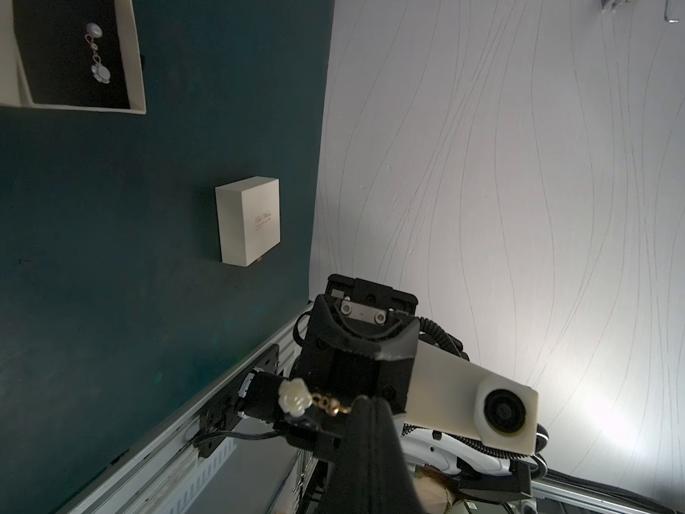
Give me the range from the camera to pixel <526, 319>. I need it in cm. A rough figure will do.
approximately 65 cm
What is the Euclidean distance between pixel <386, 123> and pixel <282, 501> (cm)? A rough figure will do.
approximately 86 cm
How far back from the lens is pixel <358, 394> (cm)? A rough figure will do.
approximately 18 cm
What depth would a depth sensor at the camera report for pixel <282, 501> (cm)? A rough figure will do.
approximately 75 cm
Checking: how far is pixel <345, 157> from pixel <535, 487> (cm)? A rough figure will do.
approximately 79 cm
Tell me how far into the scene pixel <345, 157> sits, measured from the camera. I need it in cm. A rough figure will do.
approximately 70 cm
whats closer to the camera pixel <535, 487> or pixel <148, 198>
pixel <148, 198>
